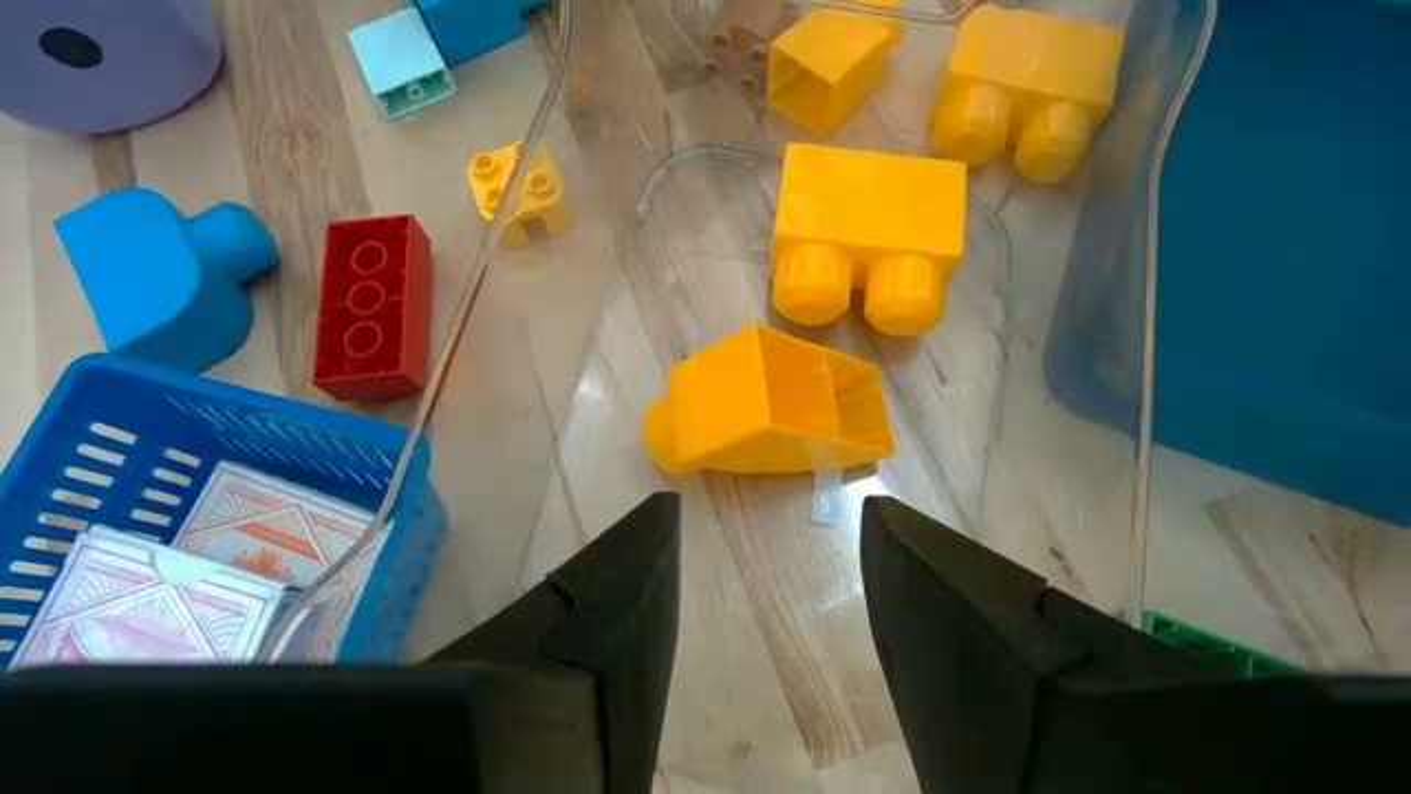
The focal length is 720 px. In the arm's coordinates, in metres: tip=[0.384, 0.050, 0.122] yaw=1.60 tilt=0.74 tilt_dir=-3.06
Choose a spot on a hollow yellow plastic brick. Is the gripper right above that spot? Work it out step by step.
Hollow yellow plastic brick: pixel (772, 409)
Where the gripper would land: (756, 612)
Gap right in the picture ≈ 0.003 m
Gap up in the picture ≈ 0.049 m
Picture right, in the arm's axes = (cos(yaw), sin(yaw)) = (cos(1.60), sin(1.60)) = (-0.029, 1.000)
Picture up, in the arm's axes = (-sin(yaw), cos(yaw)) = (-1.000, -0.029)
Move = gap right · picture right + gap up · picture up = 0.003 · (-0.029, 1.000) + 0.049 · (-1.000, -0.029) = (-0.049, 0.002) m
Target = tip + move = (0.384, 0.050) + (-0.049, 0.002) = (0.335, 0.052) m
Length of the move = √((-0.049)² + 0.002²) = 0.049 m
Lined up (within 0.02 m)? 0.049 ≥ 0.02, so no
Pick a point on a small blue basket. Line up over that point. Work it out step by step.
Small blue basket: pixel (139, 426)
Where the gripper would land: (756, 612)
Gap right in the picture ≈ -0.193 m
Gap up in the picture ≈ 0.052 m
Picture right, in the arm's axes = (cos(yaw), sin(yaw)) = (cos(1.60), sin(1.60)) = (-0.029, 1.000)
Picture up, in the arm's axes = (-sin(yaw), cos(yaw)) = (-1.000, -0.029)
Move = gap right · picture right + gap up · picture up = -0.193 · (-0.029, 1.000) + 0.052 · (-1.000, -0.029) = (-0.046, -0.195) m
Target = tip + move = (0.384, 0.050) + (-0.046, -0.195) = (0.338, -0.145) m
Length of the move = √((-0.046)² + (-0.195)²) = 0.200 m
Already lined up (within 0.02 m)? 0.200 ≥ 0.02, so no
